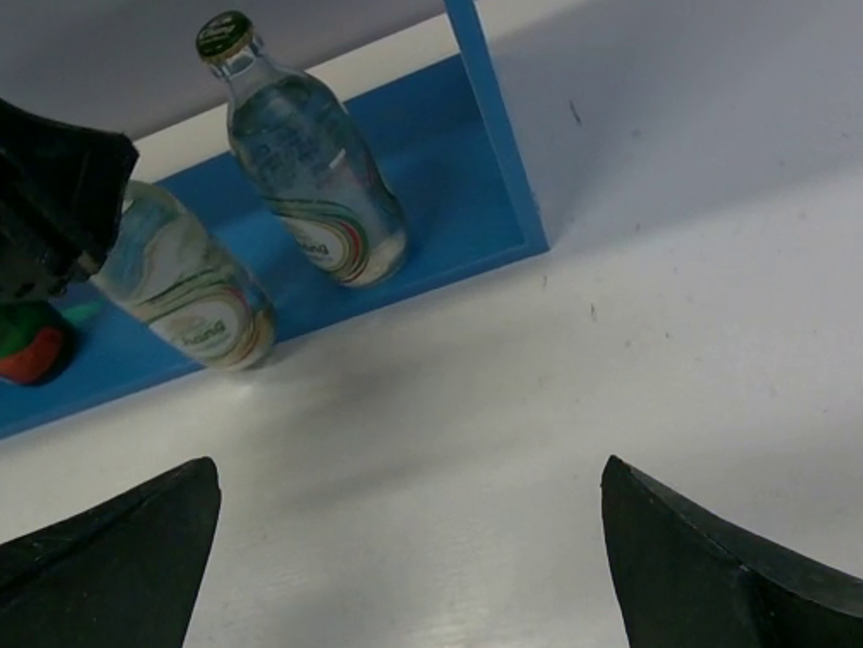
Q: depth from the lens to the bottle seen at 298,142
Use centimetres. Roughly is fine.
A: 33cm
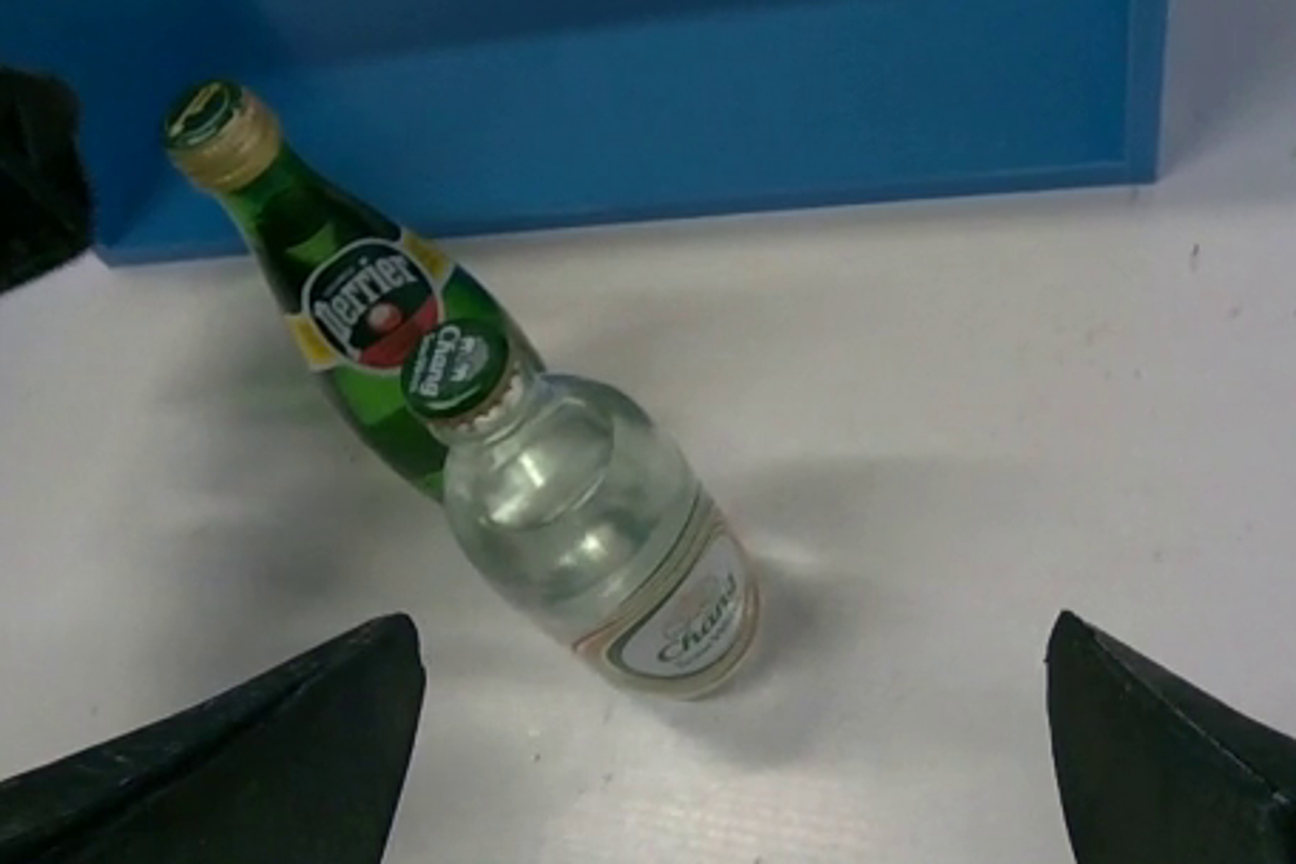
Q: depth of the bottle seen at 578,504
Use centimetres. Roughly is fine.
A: 28cm
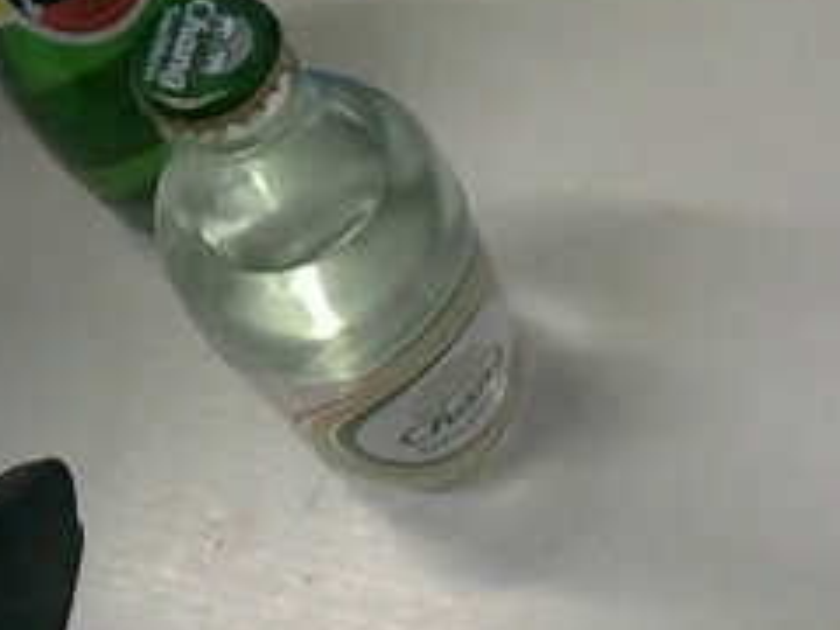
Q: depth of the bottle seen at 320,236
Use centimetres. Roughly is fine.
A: 26cm
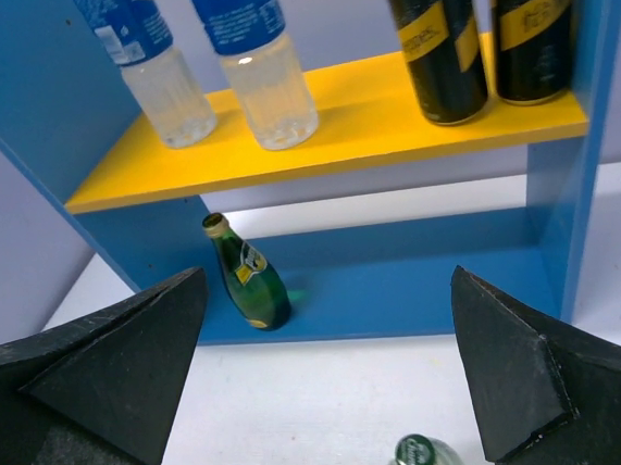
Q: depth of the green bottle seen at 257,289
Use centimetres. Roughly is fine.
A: 53cm
